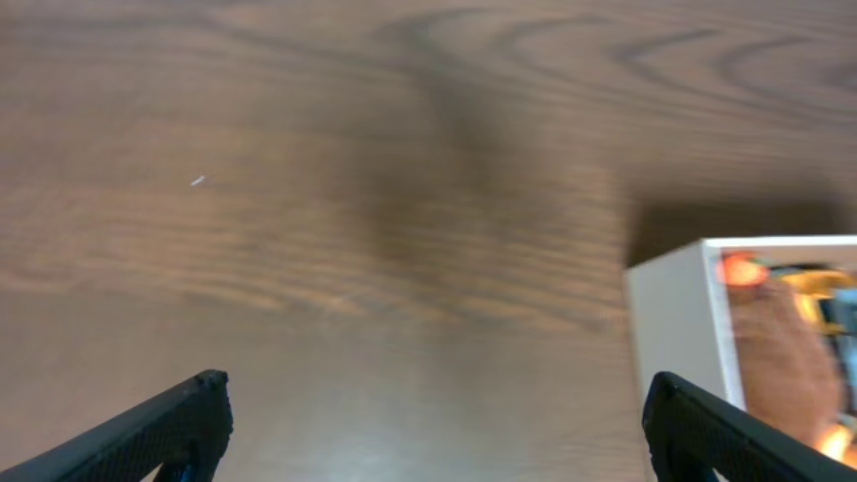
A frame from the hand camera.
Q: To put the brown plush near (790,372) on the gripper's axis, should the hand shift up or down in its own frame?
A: Down.
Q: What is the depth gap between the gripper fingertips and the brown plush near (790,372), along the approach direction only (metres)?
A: Approximately 0.107m.
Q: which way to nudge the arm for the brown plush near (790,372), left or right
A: Right.
